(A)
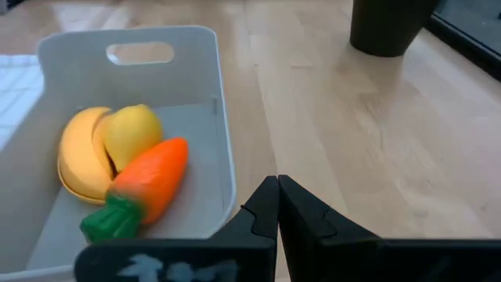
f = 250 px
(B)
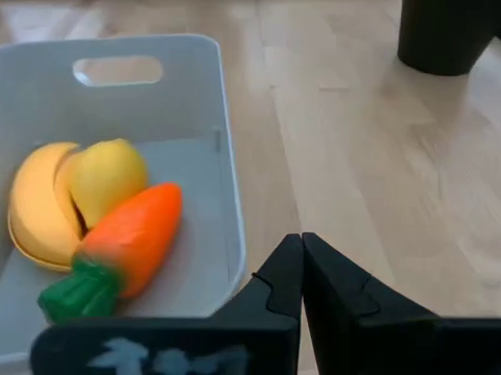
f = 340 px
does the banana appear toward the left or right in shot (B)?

left

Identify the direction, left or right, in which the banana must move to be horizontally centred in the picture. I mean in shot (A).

right

